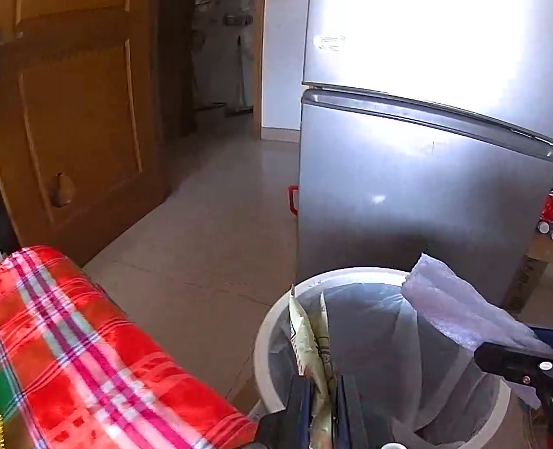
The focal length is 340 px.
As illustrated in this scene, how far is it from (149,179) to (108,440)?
1480mm

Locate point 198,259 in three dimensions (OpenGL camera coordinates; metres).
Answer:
(-0.292, -0.122, -1.243)

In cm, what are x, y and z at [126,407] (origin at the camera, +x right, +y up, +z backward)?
(-10.4, -11.3, -18.4)

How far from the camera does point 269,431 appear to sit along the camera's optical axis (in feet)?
0.264

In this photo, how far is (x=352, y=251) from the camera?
0.701 metres

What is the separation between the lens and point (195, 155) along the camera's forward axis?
2287mm

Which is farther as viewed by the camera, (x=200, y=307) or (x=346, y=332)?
(x=200, y=307)

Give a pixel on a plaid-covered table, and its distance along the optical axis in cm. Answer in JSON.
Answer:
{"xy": [69, 331], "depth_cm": 24.6}

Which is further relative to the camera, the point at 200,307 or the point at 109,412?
the point at 200,307

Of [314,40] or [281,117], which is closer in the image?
[314,40]

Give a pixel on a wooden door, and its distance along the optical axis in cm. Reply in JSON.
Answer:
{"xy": [69, 94], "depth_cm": 99.7}

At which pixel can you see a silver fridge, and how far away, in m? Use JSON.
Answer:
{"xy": [435, 132], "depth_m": 0.516}

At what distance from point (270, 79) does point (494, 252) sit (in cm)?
216.3

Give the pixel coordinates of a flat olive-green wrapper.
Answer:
[311, 348]

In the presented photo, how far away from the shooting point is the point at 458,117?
0.496 metres

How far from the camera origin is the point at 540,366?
11.4 cm

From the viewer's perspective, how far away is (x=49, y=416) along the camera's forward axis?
172 mm

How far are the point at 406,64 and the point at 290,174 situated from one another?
4.794ft

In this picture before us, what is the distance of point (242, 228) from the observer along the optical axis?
1430mm

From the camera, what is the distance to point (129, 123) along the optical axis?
4.328ft

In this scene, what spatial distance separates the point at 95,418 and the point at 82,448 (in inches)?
0.94
